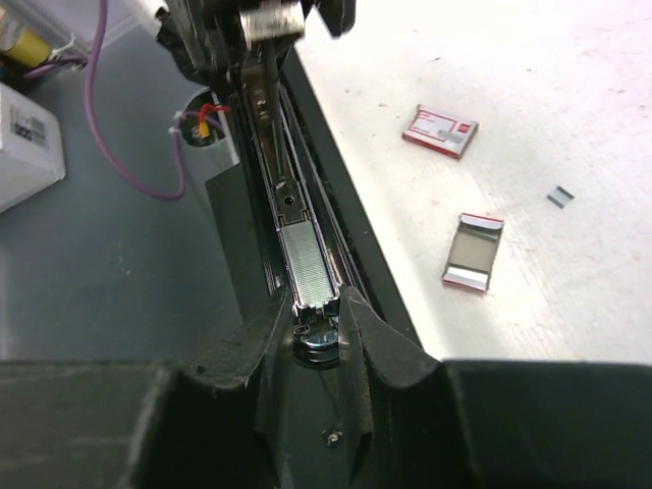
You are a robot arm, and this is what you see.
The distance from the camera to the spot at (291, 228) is 15 cm.
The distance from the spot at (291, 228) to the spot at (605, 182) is 34 cm.
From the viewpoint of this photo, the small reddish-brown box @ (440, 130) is 41 cm away.
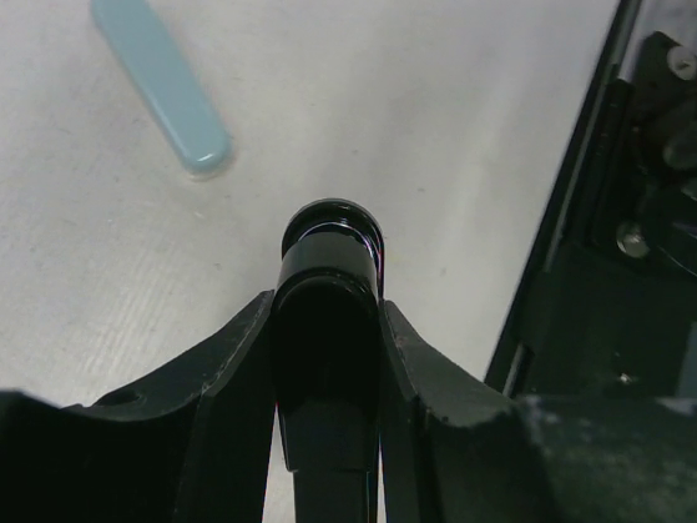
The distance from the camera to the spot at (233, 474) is 9 cm.
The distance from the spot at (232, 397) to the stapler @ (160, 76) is 22 cm.
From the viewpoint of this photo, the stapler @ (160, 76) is 25 cm away.
